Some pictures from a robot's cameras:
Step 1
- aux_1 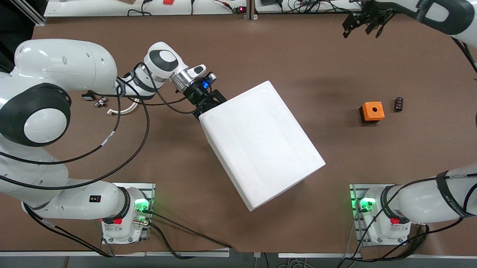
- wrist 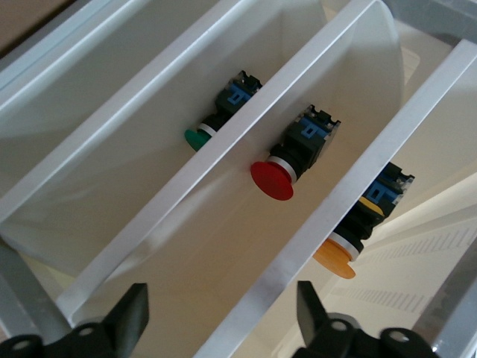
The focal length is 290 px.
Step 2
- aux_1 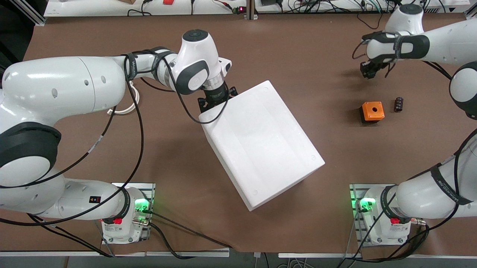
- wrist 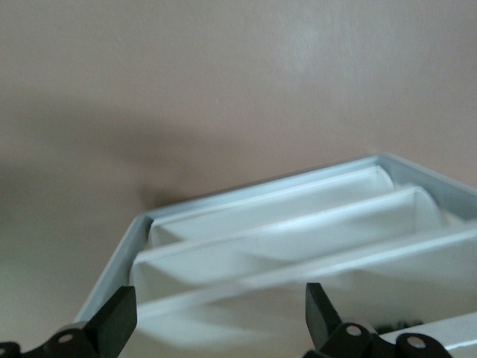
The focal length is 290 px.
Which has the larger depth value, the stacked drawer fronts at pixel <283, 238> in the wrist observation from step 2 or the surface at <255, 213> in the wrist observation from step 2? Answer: The surface at <255, 213> in the wrist observation from step 2.
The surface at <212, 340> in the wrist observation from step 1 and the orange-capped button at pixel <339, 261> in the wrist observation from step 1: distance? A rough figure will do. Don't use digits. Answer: Eleven centimetres.
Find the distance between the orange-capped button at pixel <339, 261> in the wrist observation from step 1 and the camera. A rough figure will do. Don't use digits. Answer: Twenty-one centimetres.
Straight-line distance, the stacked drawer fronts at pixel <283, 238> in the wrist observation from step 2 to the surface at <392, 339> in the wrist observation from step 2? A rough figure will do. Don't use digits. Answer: Eleven centimetres.
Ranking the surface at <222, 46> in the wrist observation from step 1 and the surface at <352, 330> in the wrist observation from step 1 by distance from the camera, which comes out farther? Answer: The surface at <222, 46> in the wrist observation from step 1.
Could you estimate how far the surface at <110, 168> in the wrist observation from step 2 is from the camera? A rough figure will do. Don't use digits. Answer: Thirty-one centimetres.
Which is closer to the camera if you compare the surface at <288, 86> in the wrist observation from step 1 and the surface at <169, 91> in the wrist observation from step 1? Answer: The surface at <288, 86> in the wrist observation from step 1.
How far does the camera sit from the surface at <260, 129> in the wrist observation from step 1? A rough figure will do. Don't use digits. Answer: Nineteen centimetres.
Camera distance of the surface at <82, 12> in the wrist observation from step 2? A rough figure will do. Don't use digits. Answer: Twenty-five centimetres.
